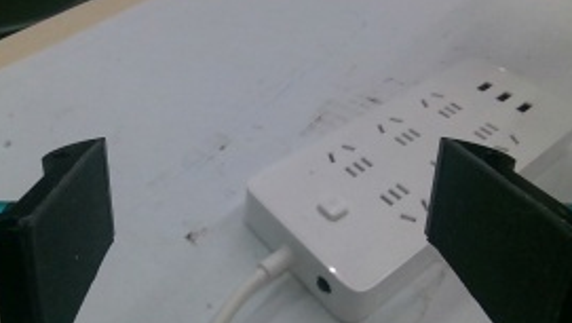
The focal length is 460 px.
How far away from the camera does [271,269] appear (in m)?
0.223

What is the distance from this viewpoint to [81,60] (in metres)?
0.375

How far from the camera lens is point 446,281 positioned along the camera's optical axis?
243 millimetres

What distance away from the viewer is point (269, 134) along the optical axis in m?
0.323

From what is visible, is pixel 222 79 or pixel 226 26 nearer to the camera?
pixel 222 79

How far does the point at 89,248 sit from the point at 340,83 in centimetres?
31.1

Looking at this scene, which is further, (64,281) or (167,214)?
(167,214)

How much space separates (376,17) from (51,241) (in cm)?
43.9

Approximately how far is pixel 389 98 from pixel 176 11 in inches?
9.01

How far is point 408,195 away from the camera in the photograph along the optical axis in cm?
24.7

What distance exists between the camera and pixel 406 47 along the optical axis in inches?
16.71

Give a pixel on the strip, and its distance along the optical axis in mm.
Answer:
(406, 184), 253 mm

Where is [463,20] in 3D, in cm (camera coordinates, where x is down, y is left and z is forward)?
(-13.9, -17.1, 47.1)

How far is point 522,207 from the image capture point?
8.2cm

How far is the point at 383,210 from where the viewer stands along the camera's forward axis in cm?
23.8

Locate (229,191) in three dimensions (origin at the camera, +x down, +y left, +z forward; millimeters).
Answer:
(18, 36, 280)

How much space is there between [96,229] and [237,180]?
0.642 feet
